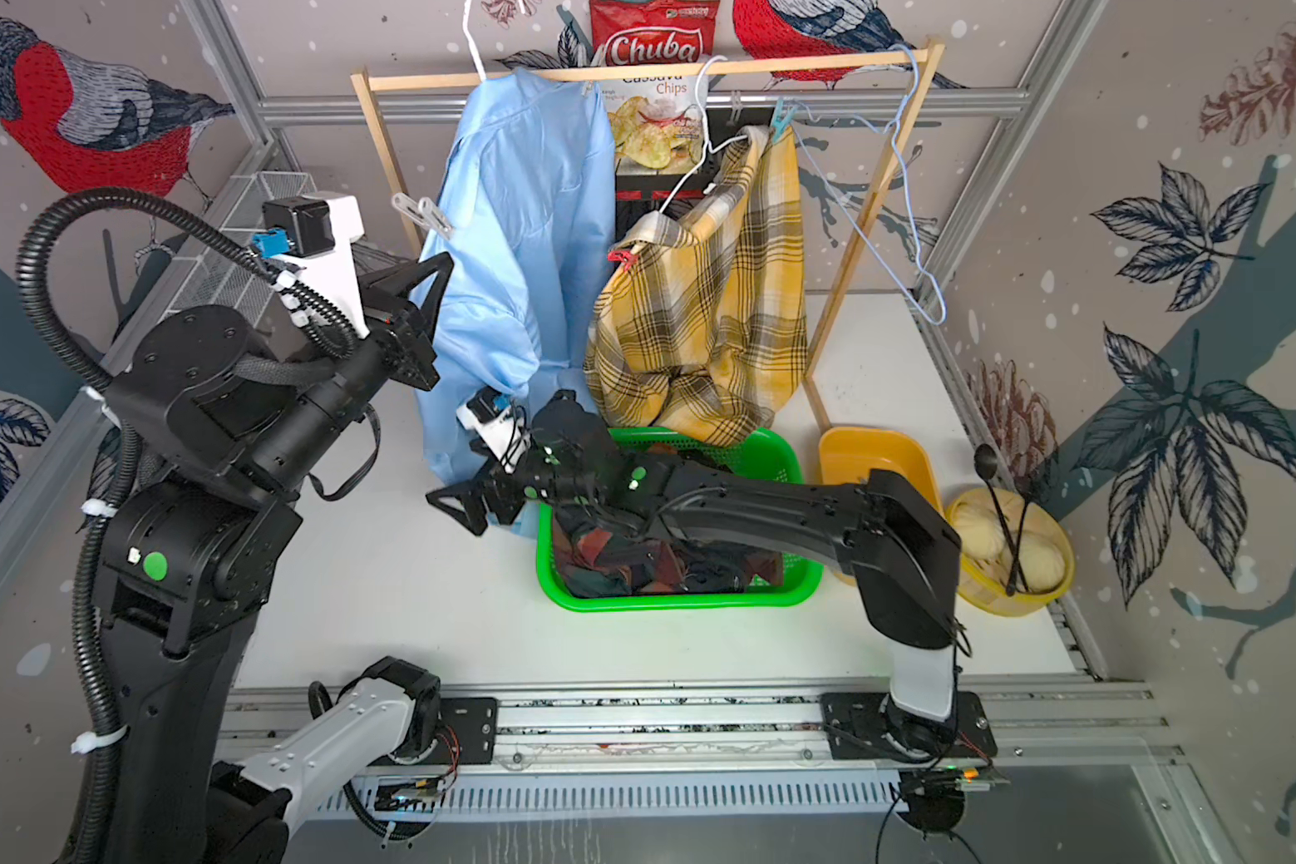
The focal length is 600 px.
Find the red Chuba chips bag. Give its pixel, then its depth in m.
(656, 31), 0.856 m
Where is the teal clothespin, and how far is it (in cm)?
(781, 124), 79.3 cm
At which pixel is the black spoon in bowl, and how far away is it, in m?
(986, 465), 0.899 m
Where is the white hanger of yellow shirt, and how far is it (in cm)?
(675, 195), 70.3 cm
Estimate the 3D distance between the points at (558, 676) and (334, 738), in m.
0.329
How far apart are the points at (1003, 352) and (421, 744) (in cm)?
107.2
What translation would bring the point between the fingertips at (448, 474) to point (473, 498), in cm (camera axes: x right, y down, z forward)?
5.0, 0.7, -8.9
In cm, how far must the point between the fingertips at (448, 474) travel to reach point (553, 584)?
20.5
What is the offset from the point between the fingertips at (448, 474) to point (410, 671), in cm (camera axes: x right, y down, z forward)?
-2.9, 20.9, -5.3
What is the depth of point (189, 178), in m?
0.829
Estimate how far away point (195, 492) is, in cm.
35.5
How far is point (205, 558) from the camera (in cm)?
31.7
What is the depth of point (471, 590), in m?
0.864
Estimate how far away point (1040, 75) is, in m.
0.905
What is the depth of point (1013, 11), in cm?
87.7
